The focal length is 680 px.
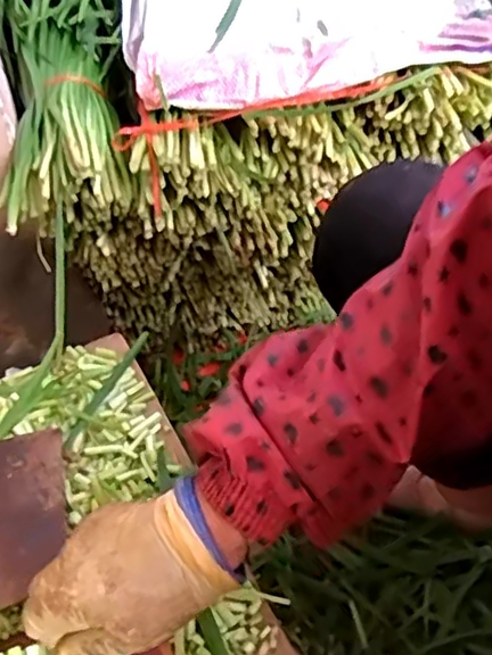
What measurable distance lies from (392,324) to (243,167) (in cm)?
31.9

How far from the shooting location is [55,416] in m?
0.524

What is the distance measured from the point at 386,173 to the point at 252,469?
0.237 meters

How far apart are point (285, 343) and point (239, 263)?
12.44 inches

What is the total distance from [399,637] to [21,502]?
13.92 inches

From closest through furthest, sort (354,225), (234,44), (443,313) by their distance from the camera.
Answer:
1. (443,313)
2. (354,225)
3. (234,44)

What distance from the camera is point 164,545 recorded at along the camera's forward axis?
333 mm

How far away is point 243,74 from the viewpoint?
593mm

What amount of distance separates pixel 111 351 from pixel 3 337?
0.802 feet

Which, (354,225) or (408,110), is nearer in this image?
(354,225)

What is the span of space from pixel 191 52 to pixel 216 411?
377 millimetres

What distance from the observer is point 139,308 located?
2.519 feet

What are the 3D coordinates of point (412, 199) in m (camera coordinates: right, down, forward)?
(0.105, -0.079, 0.454)

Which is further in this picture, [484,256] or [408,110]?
[408,110]

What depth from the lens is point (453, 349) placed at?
30.3cm

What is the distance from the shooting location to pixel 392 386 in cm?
32.8

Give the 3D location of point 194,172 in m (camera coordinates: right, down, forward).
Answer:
(-0.046, -0.128, 0.588)

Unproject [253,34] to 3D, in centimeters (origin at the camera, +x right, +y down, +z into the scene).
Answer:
(0.4, -24.9, 61.7)

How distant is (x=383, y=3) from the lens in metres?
0.647

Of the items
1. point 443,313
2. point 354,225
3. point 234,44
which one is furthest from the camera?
point 234,44

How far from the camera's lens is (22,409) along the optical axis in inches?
20.26

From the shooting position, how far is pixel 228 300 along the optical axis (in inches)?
30.51
